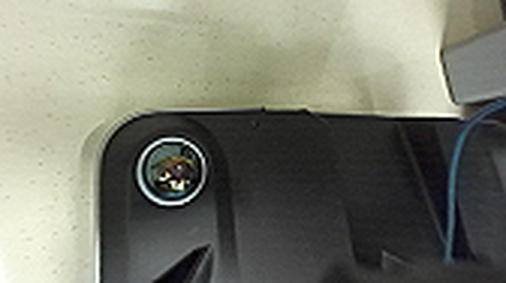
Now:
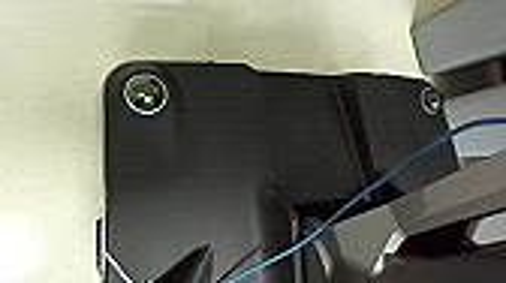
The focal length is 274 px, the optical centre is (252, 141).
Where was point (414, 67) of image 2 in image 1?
[444, 95]
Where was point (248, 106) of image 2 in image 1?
[318, 177]
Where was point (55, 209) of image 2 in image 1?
out of view
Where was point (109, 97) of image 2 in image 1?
[109, 178]
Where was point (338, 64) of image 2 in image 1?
[369, 90]
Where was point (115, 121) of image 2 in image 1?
[121, 221]
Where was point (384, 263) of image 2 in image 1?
out of view
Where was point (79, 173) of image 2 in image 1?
[53, 242]
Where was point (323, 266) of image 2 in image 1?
out of view
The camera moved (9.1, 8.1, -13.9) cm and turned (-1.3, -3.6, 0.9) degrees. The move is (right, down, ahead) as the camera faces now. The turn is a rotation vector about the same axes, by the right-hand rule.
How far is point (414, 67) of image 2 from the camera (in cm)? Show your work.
Same point in image 1: (444, 95)
Lens distortion: small
Without the rotation = (444, 95) rotated by (1.3, 3.6, -0.9) degrees = (471, 83)
Disparity in x = 471 − 414 = 57 px
Pixels from centre = 471 − 252 = 219 px
Depth = (focal length × move right − pixels from centre × move ahead) / disparity = (274 × 9.1 − 219 × (-13.9)) / 57 = (2493.4 − (-3044.1)) / 57 = 5537.5 / 57 = 97.1 cm
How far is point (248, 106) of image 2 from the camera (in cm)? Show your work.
Same point in image 1: (318, 177)
Lens distortion: small
Without the rotation = (318, 177) rotated by (1.3, 3.6, -0.9) degrees = (337, 170)
Disparity in x = 337 − 248 = 89 px
Pixels from centre = 337 − 252 = 85 px
Depth = (focal length × move right − pixels from centre × move ahead) / disparity = (274 × 9.1 − 85 × (-13.9)) / 89 = (2493.4 − (-1181.5)) / 89 = 3674.9 / 89 = 41.3 cm
